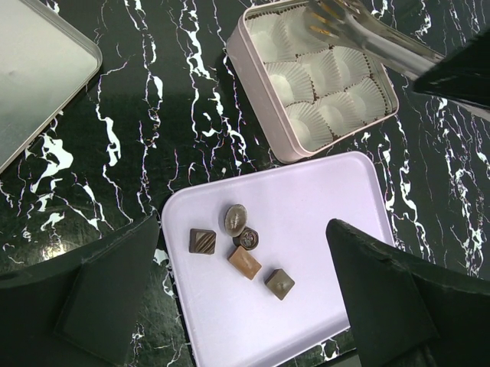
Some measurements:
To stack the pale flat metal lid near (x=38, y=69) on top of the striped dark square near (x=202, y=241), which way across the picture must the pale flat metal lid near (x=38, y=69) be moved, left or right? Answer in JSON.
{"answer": "right"}
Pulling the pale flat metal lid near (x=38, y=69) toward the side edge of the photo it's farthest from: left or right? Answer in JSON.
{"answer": "right"}
